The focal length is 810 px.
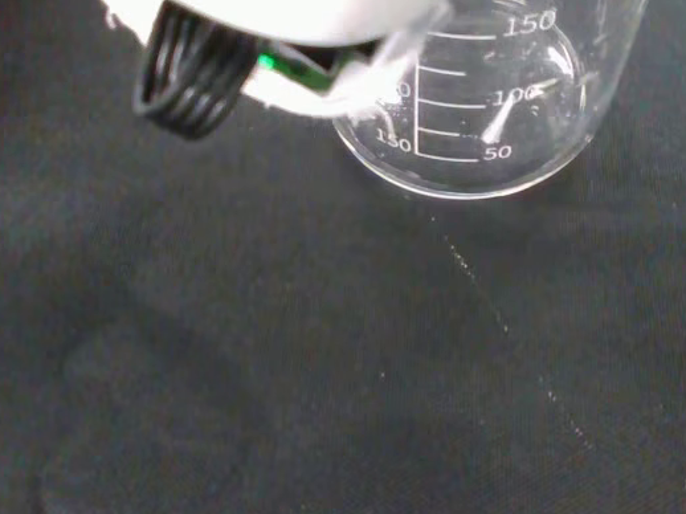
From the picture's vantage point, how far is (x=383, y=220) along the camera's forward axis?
171 millimetres

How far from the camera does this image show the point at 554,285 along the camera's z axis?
164mm

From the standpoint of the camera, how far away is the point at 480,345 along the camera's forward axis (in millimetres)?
156

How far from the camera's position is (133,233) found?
6.62 inches

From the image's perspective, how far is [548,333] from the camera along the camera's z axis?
0.518ft

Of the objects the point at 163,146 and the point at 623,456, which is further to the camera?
the point at 163,146

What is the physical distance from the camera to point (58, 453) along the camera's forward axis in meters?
0.14

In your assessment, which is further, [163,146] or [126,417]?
[163,146]

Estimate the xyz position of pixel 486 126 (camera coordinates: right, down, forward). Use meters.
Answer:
(0.030, -0.028, 0.171)

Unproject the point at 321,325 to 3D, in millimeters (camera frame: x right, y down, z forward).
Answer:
(-4, 13, 158)

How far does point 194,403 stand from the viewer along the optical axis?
0.15 meters

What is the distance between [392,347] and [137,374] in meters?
0.05

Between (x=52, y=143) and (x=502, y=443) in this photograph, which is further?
(x=52, y=143)

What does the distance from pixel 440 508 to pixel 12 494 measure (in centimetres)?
7.4

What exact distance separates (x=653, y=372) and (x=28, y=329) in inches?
4.70

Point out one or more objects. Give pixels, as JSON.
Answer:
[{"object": "beaker", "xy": [503, 106]}]

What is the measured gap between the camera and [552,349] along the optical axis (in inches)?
6.15
